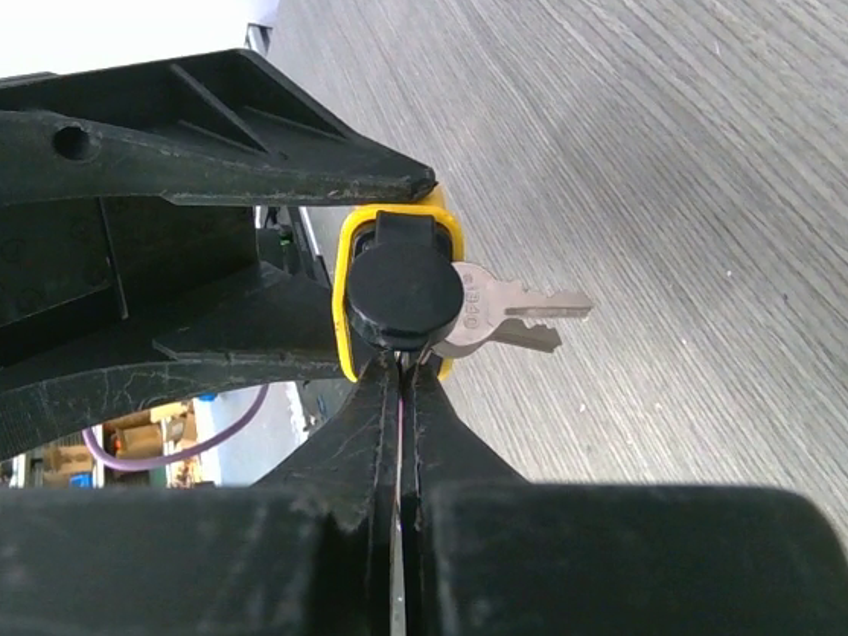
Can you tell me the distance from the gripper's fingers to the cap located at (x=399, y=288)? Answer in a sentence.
From the end effector fingertips to the cap located at (x=399, y=288) it is 3.2 cm.

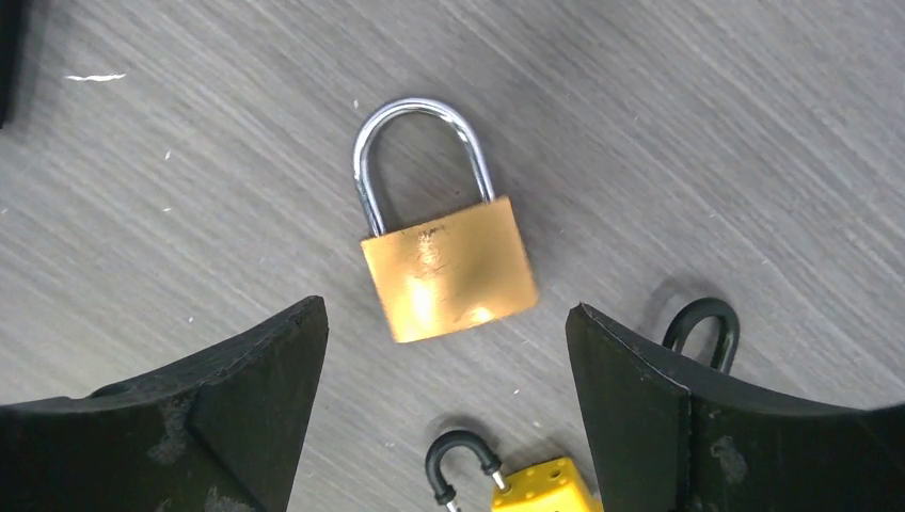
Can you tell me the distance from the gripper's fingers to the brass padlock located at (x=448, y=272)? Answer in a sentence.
From the end effector fingertips to the brass padlock located at (x=448, y=272) it is 4.5 cm.

